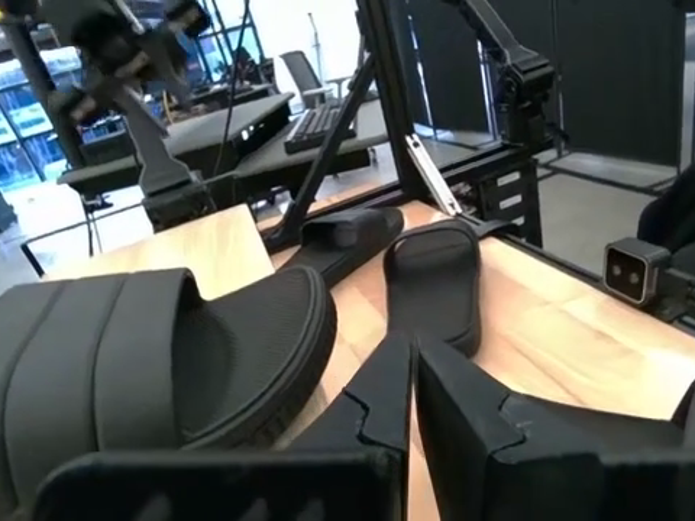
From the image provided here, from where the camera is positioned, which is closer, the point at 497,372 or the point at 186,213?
the point at 497,372

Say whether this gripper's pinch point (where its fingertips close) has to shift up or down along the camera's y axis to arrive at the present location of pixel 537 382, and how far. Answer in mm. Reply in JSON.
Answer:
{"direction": "down", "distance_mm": 74}

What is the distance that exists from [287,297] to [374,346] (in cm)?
26.2

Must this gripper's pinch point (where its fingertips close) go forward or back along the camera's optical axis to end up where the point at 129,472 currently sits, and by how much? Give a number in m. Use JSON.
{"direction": "back", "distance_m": 0.074}

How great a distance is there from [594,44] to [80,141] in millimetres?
2411

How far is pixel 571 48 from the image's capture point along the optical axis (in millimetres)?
2506

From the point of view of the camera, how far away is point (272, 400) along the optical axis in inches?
6.32

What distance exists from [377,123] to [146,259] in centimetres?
66.6

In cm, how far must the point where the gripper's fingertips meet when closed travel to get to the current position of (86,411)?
10.2

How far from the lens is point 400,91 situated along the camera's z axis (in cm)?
71.4

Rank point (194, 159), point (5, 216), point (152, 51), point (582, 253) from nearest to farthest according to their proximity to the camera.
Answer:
point (152, 51) < point (194, 159) < point (582, 253) < point (5, 216)

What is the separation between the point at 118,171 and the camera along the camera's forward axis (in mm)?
1130

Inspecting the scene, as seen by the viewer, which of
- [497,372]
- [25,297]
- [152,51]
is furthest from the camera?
[152,51]

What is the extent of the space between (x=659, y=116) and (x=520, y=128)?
1.904 meters

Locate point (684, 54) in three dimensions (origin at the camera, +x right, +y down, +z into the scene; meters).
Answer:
(1.444, -0.885, 1.947)

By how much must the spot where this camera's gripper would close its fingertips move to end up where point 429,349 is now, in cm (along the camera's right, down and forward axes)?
(0.2, -0.3, -1.6)

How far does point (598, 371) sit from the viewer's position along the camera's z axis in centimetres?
34.8

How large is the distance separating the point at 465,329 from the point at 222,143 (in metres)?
0.781

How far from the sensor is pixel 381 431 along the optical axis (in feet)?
0.200

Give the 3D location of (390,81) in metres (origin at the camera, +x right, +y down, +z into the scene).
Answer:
(0.065, -0.268, 0.704)

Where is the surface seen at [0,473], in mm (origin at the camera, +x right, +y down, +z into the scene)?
(-99, 61, 136)

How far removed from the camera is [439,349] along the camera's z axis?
3.65 inches

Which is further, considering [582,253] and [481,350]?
[582,253]

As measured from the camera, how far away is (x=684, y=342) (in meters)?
0.350

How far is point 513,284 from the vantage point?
18.92 inches

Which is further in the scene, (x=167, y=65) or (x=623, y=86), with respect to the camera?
(x=623, y=86)

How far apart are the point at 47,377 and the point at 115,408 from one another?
0.080 ft
